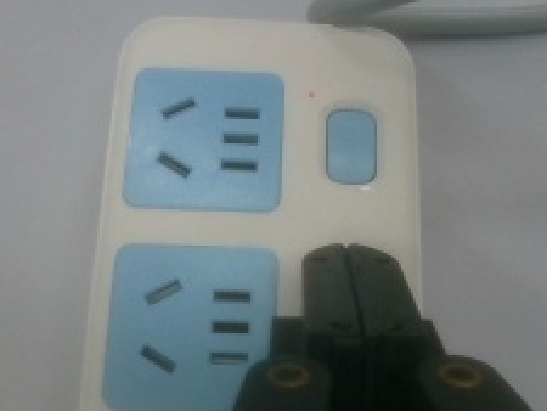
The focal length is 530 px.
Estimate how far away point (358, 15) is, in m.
0.126
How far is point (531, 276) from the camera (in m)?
0.146
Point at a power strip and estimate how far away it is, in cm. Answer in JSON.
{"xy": [261, 159], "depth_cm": 11.8}
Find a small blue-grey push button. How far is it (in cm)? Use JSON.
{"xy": [351, 122], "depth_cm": 12.2}
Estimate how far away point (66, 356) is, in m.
0.135
